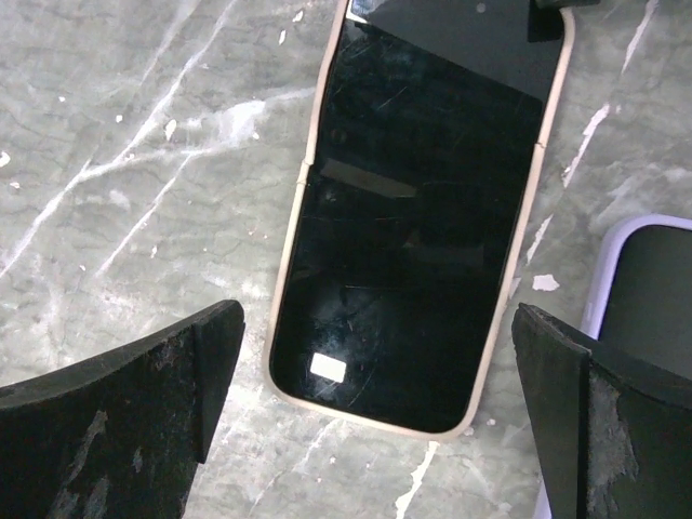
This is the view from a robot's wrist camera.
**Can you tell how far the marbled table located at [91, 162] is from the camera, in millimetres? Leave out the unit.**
184

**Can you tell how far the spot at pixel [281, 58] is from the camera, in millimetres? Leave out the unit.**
167

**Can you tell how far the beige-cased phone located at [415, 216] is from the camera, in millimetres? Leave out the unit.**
154

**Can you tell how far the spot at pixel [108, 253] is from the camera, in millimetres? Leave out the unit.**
186

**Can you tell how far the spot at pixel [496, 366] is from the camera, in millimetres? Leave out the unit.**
163

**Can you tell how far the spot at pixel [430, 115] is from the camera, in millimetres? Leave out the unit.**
150

